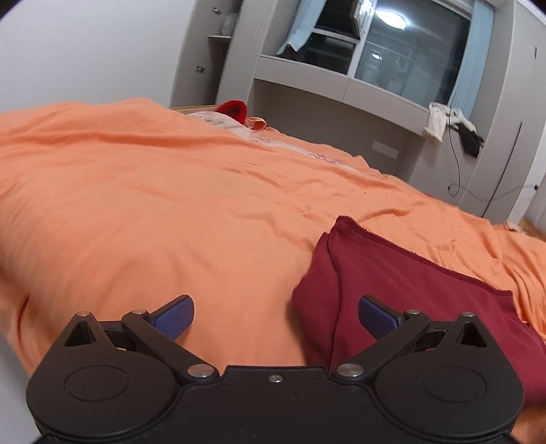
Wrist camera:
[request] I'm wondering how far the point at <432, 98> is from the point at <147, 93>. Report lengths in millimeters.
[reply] It comes to 2651 millimeters.
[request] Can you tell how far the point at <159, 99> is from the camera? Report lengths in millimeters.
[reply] Estimated at 1600 millimeters.
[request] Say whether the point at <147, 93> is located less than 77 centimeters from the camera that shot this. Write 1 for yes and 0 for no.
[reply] 0
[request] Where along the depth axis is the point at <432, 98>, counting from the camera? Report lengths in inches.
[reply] Estimated at 80.2 inches.
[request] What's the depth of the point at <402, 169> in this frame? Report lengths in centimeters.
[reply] It's 200.1 centimeters away.
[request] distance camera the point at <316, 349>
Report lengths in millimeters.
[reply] Estimated at 175 millimeters.
